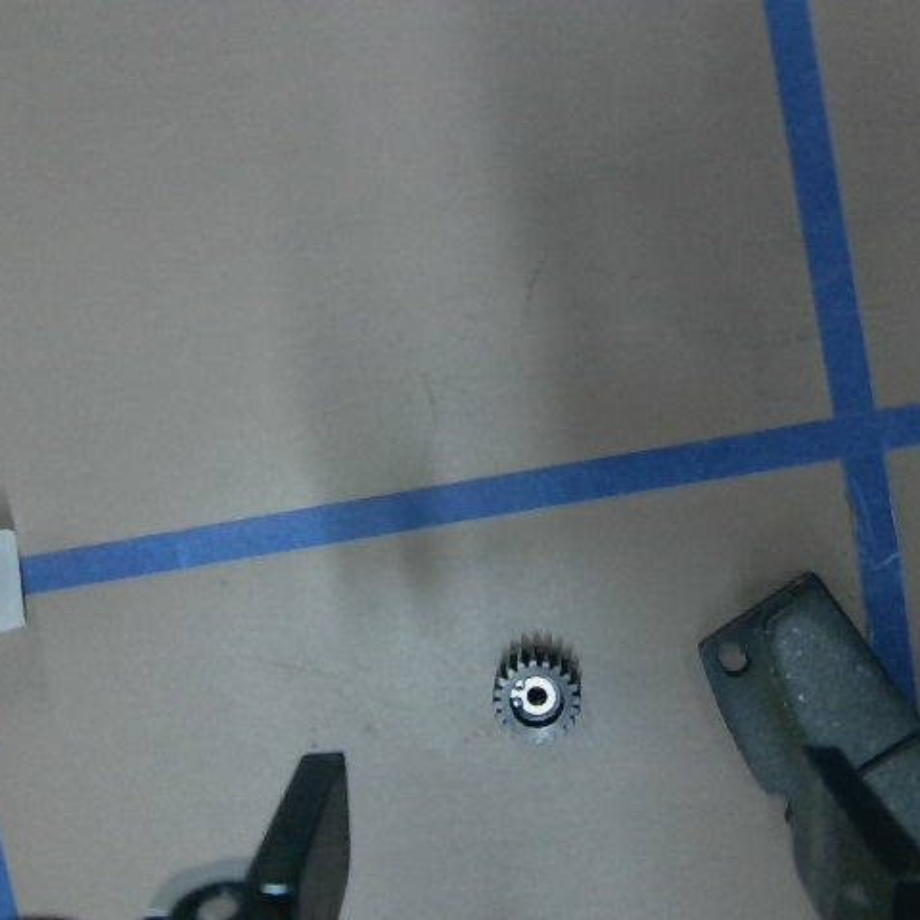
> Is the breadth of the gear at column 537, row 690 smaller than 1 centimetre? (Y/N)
N
